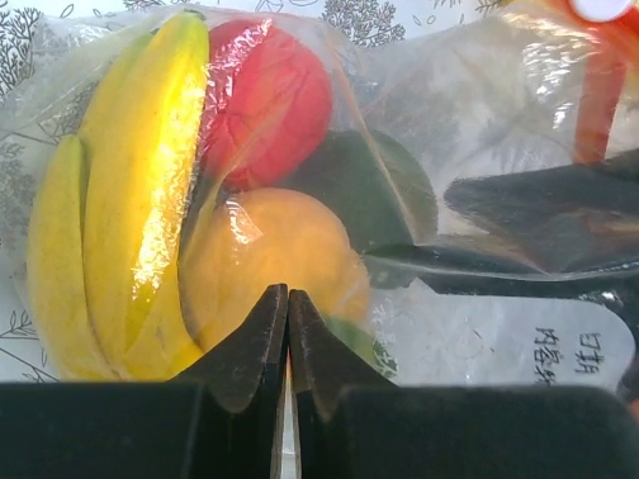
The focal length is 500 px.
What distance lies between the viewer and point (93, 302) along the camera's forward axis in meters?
0.164

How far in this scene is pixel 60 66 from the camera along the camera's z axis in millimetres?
194

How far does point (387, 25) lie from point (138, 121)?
7.21 inches

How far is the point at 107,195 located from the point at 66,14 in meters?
0.090

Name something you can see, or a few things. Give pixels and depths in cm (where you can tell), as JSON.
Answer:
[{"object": "orange fruit", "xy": [263, 262]}, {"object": "red fruit", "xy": [270, 95], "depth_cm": 18.8}]

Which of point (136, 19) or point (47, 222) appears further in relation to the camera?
point (136, 19)

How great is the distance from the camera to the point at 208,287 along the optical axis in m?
0.174

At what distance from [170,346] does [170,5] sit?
0.484ft

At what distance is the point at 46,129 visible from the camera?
194mm

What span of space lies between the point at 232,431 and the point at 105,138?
0.470 ft

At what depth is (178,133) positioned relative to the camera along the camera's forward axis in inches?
6.14

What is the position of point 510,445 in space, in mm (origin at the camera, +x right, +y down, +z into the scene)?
(12, 13, 32)

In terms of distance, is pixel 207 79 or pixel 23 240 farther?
pixel 23 240

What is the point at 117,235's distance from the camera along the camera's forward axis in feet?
0.514

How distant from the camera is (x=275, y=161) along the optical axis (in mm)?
197

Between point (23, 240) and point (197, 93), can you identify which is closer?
point (197, 93)

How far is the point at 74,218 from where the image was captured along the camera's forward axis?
0.164 metres

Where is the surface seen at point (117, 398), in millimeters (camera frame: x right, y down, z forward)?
(-13, 11, 32)
